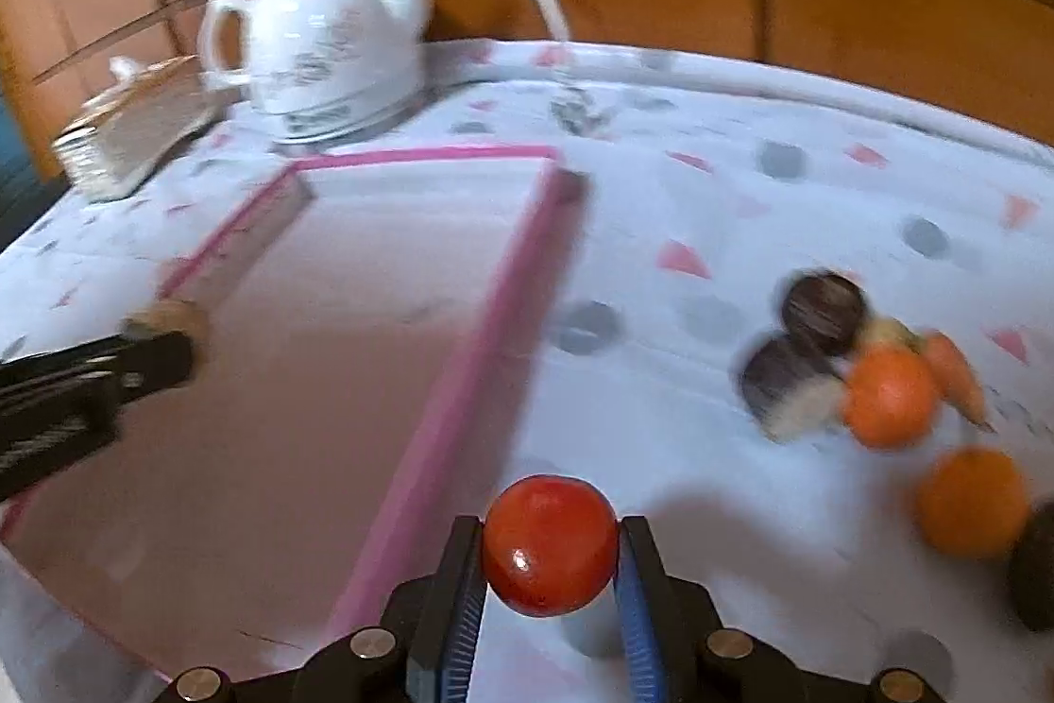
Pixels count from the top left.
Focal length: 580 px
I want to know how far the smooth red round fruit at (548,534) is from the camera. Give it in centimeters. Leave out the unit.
11.0
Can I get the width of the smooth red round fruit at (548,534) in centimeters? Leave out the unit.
2.7
